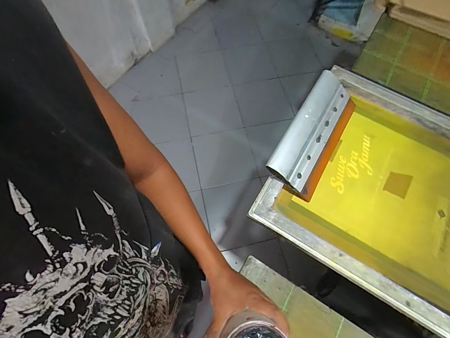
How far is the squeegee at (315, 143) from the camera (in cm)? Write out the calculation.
Opposite edges: (344, 87), (285, 184)
Real size ≈ 25.8 cm
Size in pixels = √((344 - 285)² + (184 - 87)²) = 114 px
Focal length ≈ 220 px
Depth = focal length × real size / size in pixels = 220 × 25.8 / 114 = 49.8 cm
